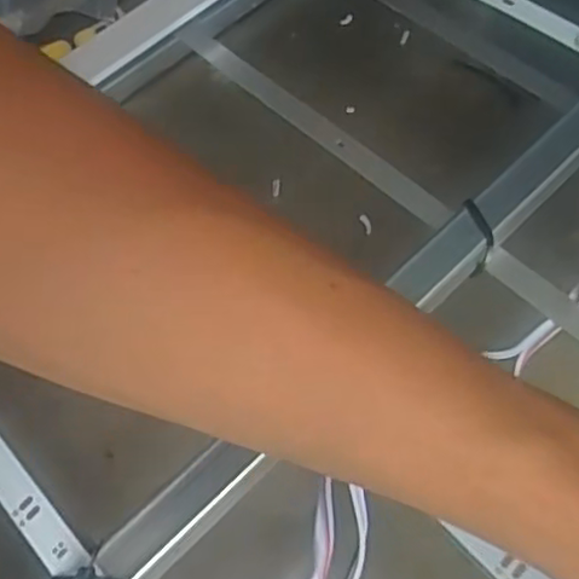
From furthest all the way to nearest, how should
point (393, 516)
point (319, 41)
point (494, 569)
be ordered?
point (319, 41) > point (393, 516) > point (494, 569)

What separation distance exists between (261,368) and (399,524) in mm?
233

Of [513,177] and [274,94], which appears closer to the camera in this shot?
[513,177]

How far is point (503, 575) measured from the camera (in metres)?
0.272

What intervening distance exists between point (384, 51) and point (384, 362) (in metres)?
0.405

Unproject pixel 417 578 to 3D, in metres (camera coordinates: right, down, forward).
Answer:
(0.062, 0.137, 0.375)

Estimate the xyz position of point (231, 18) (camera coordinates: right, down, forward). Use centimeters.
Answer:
(-4.3, -20.1, 55.9)

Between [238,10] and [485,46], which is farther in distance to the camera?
[238,10]

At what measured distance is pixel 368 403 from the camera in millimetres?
179

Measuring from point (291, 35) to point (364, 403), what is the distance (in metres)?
0.429

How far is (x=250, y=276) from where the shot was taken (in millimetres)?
176

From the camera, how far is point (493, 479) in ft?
0.600

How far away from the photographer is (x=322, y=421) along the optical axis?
0.182 m

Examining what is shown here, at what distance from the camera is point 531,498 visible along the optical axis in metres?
0.184

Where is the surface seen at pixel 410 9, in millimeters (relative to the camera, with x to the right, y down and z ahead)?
(71, -165, 437)

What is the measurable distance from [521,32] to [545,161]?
0.091 meters

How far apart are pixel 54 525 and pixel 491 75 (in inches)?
15.11

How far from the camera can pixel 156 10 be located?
432mm

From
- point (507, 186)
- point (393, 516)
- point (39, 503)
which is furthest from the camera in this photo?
point (393, 516)

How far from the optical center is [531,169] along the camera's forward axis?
0.343 meters

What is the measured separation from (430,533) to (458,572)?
2.1 centimetres

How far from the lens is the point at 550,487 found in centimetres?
18.2
